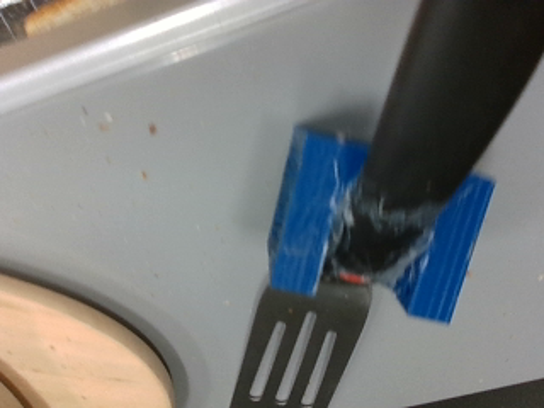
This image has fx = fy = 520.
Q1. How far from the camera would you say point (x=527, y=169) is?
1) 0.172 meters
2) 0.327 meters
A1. 1)

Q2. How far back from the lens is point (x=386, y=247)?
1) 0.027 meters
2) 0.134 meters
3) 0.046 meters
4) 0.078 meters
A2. 2)

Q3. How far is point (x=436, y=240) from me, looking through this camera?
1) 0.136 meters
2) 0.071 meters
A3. 1)

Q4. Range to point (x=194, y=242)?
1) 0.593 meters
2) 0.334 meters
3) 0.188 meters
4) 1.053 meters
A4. 3)

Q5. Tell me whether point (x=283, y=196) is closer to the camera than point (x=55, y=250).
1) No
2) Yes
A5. 2)

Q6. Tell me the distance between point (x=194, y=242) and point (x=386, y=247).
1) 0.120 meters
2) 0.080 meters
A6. 2)

